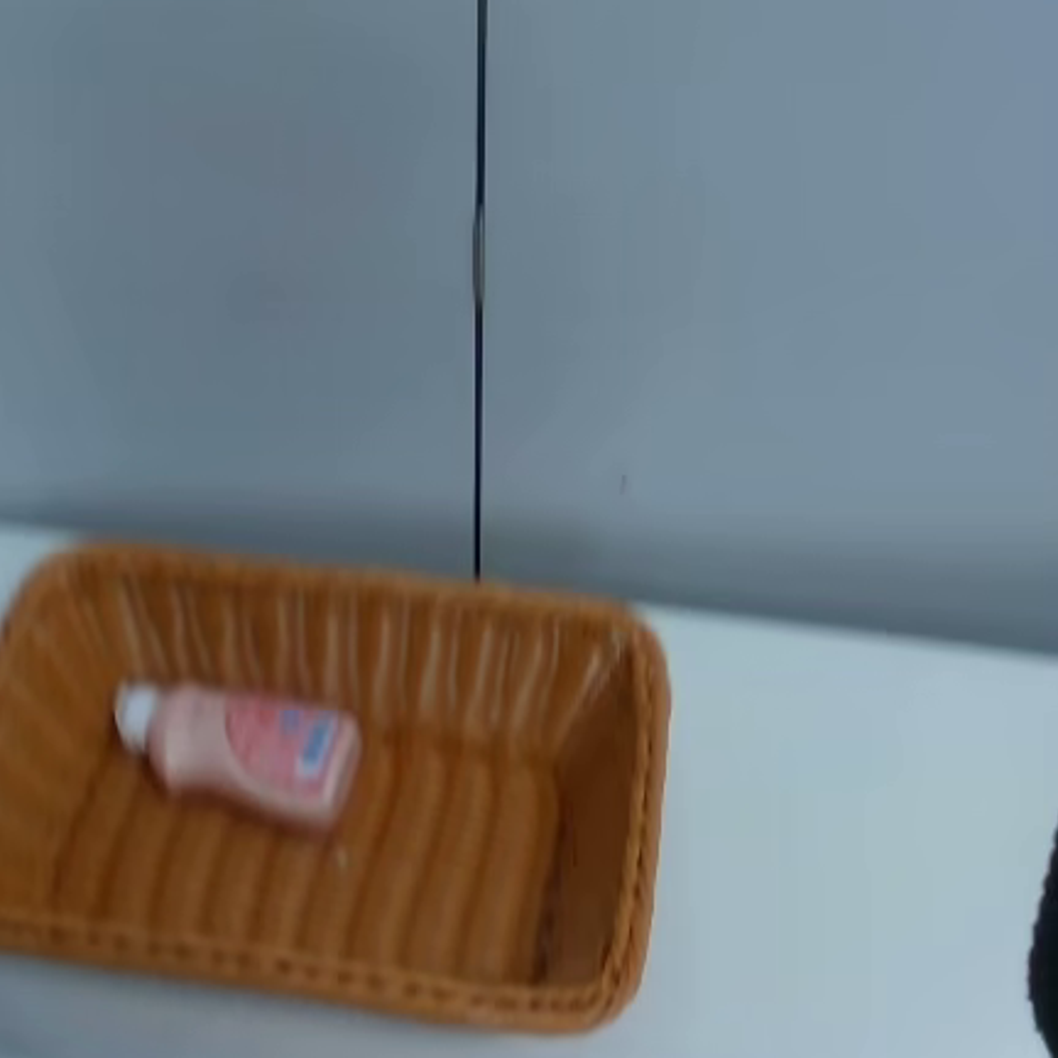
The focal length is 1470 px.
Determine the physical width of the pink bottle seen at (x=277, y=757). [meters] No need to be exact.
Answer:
0.05 m
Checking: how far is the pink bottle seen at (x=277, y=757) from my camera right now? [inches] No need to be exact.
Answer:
26 in
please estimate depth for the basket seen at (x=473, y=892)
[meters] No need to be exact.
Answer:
0.65 m
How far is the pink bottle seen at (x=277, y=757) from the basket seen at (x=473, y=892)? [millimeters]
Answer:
104 mm
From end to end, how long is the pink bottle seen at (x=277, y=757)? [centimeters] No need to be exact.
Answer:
11 cm
